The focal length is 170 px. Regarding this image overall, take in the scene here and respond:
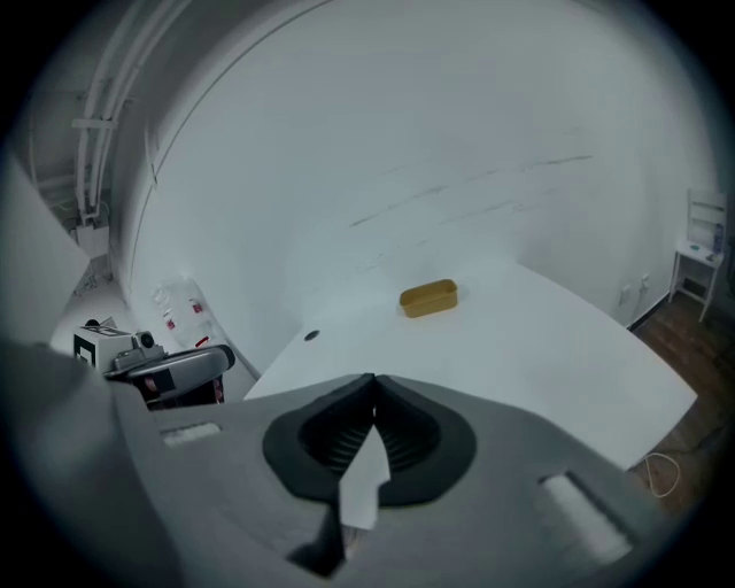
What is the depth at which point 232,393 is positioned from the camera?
0.925 metres

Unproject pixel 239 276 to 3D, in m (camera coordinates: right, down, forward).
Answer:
(-0.658, -0.081, 0.761)

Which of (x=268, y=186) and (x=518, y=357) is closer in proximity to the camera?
(x=518, y=357)

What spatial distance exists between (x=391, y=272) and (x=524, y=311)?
426mm

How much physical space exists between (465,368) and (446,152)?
2.016 ft

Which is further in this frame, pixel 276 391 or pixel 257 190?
pixel 257 190

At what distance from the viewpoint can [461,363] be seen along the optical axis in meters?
0.296

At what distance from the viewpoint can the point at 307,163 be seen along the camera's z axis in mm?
523

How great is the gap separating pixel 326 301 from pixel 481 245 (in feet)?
2.067

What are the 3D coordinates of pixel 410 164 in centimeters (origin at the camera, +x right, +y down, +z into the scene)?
(13.3, -40.9, 47.7)

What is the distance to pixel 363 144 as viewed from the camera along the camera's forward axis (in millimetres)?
474

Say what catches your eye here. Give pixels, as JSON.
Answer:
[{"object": "container", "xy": [428, 299]}]

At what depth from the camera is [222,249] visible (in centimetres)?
72.8

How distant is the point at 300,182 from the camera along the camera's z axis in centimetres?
55.2

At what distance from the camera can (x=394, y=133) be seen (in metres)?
0.445

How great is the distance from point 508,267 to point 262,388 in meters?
0.917

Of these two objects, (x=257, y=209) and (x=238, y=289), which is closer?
(x=257, y=209)

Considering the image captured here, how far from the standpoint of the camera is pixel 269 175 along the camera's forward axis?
556mm
